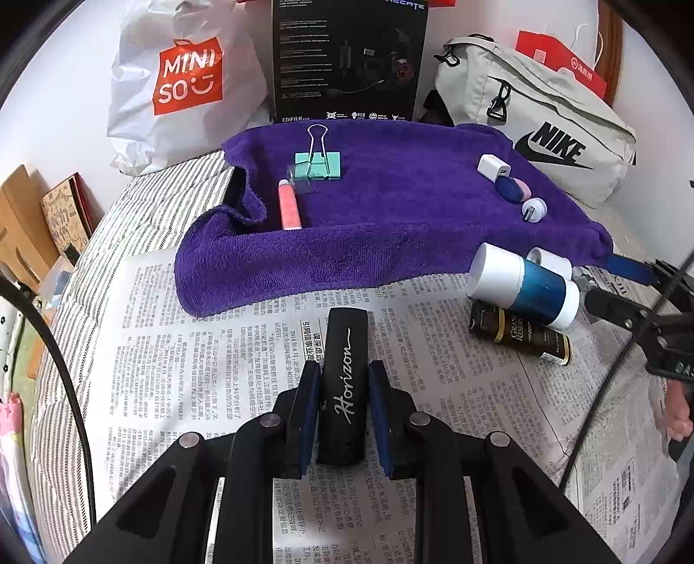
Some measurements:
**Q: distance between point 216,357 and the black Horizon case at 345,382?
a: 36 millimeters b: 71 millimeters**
b

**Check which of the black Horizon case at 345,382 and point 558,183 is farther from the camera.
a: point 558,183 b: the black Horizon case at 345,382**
a

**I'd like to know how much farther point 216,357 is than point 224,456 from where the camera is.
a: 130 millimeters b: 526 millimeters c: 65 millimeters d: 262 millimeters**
c

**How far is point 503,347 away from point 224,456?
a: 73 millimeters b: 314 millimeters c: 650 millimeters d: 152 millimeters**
d

